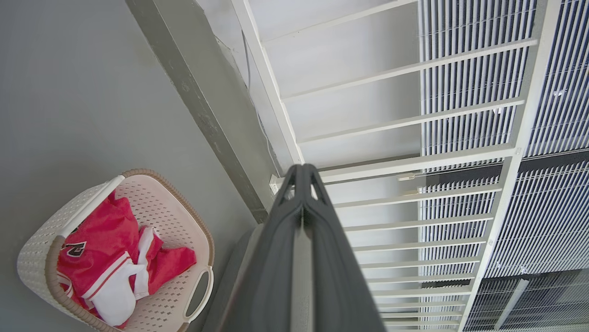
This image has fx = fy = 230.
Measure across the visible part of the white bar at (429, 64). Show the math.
Physical size ~ 76.8 cm
Opposite edges: (282, 98), (536, 40)
Size in the image = sqrt((536 - 282)**2 + (98 - 40)**2) = 261 px
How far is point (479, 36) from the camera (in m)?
0.65
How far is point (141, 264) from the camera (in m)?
0.43
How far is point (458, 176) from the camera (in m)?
0.99
